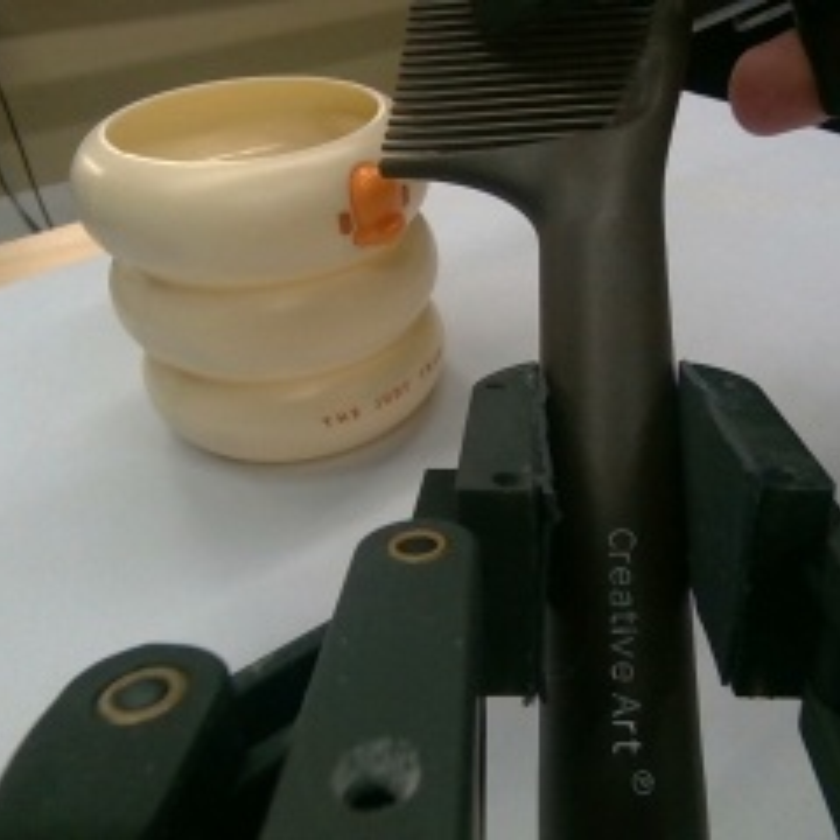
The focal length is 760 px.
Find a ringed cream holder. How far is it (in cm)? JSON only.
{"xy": [267, 239], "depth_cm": 19.8}
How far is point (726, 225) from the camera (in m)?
0.39
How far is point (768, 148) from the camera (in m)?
0.47
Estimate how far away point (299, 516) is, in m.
0.23
